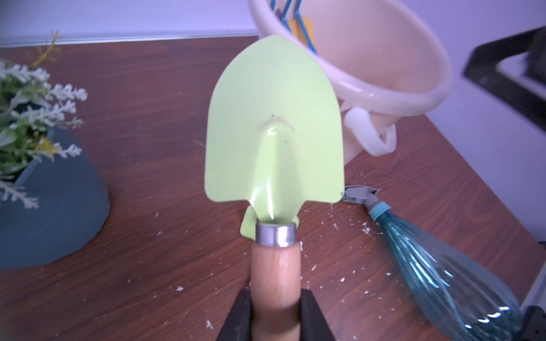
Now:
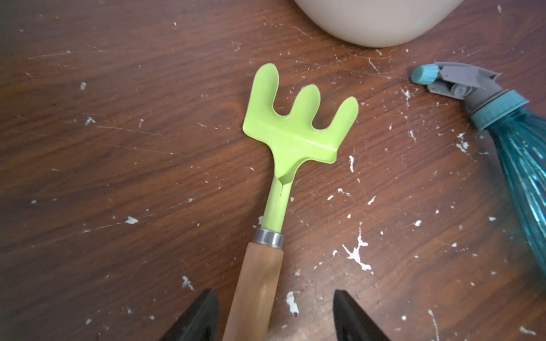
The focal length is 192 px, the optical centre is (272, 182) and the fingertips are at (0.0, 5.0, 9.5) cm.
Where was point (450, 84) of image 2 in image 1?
[353, 197]
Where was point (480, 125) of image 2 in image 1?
[372, 218]
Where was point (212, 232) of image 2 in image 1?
[223, 293]
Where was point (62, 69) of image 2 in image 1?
[147, 206]
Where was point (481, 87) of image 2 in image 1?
[368, 199]
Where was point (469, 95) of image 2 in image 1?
[364, 202]
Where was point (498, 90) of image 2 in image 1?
[376, 200]
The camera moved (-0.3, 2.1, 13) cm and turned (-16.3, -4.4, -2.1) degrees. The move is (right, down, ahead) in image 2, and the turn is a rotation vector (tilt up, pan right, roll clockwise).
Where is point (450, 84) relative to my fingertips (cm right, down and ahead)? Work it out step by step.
In image 1: (353, 197)
Lens distortion: small
Corrected for the turn = (353, 197) rotated by (16.3, 4.4, 2.1) degrees = (373, 145)
Parallax in x = 373 - 450 = -77 px
Pixels from centre = 373 - 272 = 101 px
Depth = (focal length × move right - pixels from centre × move ahead) / parallax = (192 × (-0.3) - 101 × 13) / (-77) = (-57.6 - 1313) / (-77) = -1370.6 / (-77) = 17.8 cm
Right of the camera ≈ 16.5 cm
Down from the camera ≈ -8.6 cm
Offset = (right, down, depth) - fingertips = (16.5, -8.6, 17.8) - (0.0, 5.0, 9.5) = (16.5, -13.6, 8.3) cm
Would the fingertips close on that exact spot? no
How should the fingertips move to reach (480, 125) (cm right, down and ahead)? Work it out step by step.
In image 1: (372, 218)
Lens distortion: small
Corrected for the turn = (372, 218) rotated by (16.3, 4.4, 2.1) degrees = (389, 167)
Parallax in x = 389 - 480 = -91 px
Pixels from centre = 389 - 272 = 117 px
Depth = (focal length × move right - pixels from centre × move ahead) / parallax = (192 × (-0.3) - 117 × 13) / (-91) = (-57.6 - 1521) / (-91) = -1578.6 / (-91) = 17.3 cm
Right of the camera ≈ 18.8 cm
Down from the camera ≈ -5.0 cm
Offset = (right, down, depth) - fingertips = (18.8, -5.0, 17.3) - (0.0, 5.0, 9.5) = (18.8, -10.0, 7.8) cm
Would the fingertips close on that exact spot? no
